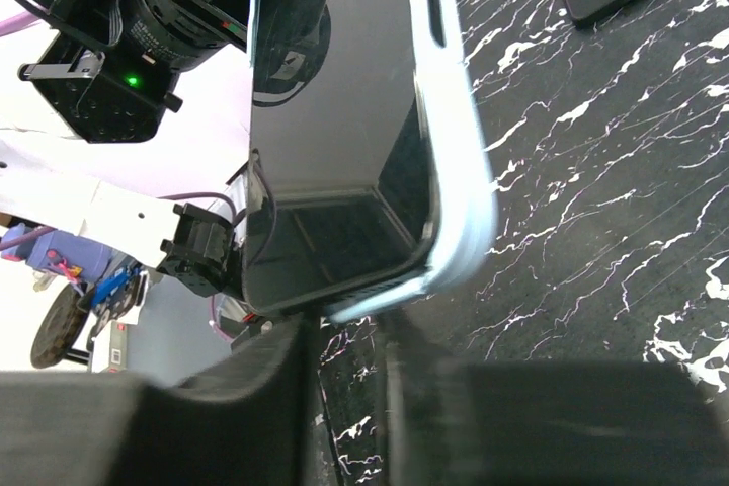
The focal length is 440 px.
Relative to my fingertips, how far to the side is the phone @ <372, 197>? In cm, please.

right by 0.8

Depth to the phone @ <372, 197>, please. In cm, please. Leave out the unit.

8.5

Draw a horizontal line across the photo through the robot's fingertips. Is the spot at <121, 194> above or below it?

above

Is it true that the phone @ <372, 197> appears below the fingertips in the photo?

no

